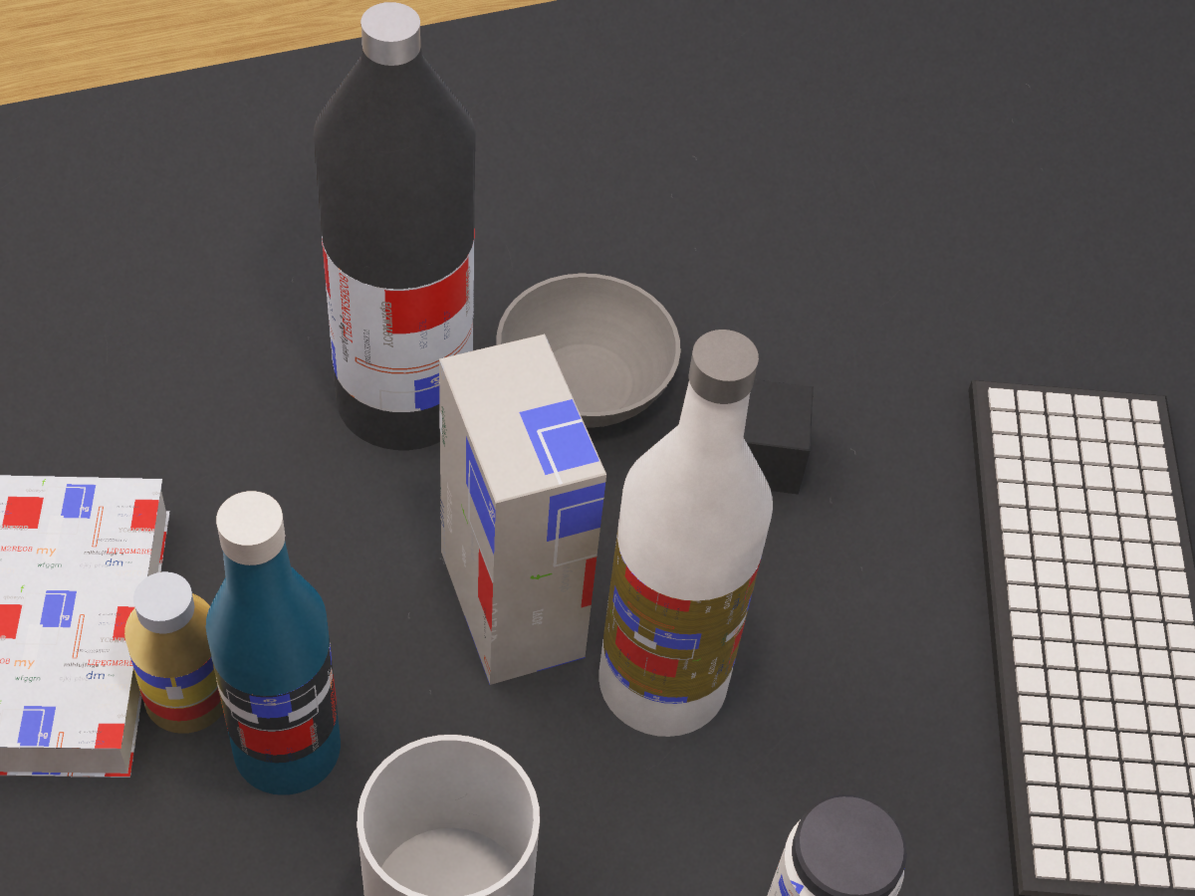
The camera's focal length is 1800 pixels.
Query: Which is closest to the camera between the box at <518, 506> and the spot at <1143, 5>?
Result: The box at <518, 506>
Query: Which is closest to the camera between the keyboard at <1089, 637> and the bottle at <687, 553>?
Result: The bottle
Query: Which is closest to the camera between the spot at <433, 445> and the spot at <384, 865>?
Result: The spot at <384, 865>
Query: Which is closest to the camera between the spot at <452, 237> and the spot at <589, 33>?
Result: The spot at <452, 237>
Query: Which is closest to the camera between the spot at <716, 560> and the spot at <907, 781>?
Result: The spot at <716, 560>
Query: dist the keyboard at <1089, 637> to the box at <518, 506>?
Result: Around 38.2 centimeters
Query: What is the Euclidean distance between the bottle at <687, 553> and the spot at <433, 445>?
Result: Around 30.7 centimeters
